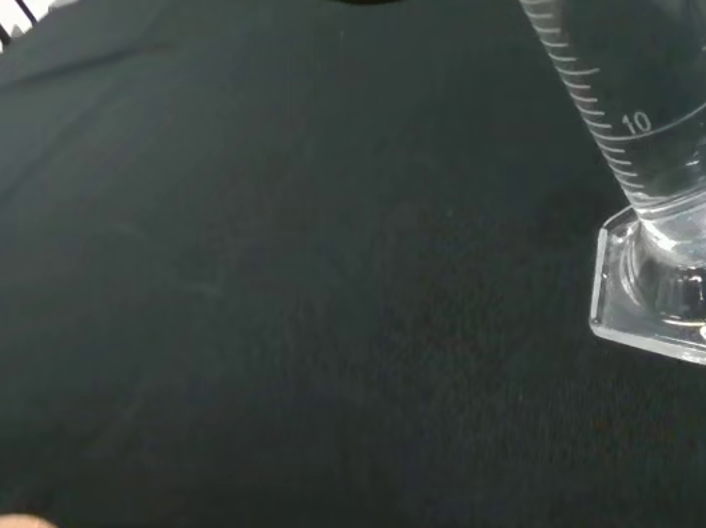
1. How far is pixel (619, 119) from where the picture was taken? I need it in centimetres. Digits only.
17.7
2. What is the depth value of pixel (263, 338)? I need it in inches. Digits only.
11.9
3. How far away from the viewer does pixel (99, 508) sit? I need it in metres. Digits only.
0.272
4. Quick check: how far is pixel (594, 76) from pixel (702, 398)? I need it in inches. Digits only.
3.7
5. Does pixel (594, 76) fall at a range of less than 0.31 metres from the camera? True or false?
True
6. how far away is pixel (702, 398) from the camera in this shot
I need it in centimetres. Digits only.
21.2
